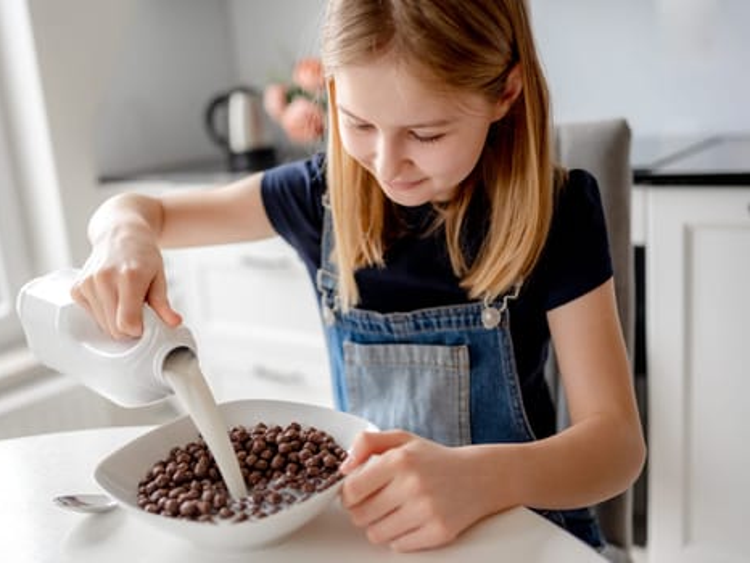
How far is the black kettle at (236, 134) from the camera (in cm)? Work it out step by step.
Edges: (229, 88), (252, 171)
True span ≈ 23.3 cm
Apparent span = √((252 - 229)² + (171 - 88)²) = 86 px
Focal length ≈ 840 px
Distance from the camera = focal length × true span / apparent span = 840 × 23.3 / 86 = 227.6 cm
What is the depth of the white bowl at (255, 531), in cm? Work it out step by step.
Edges: (98, 483), (339, 483)
True span ≈ 20.5 cm
Apparent span = 339 - 98 = 241 px
Distance from the camera = focal length × true span / apparent span = 840 × 20.5 / 241 = 71.5 cm
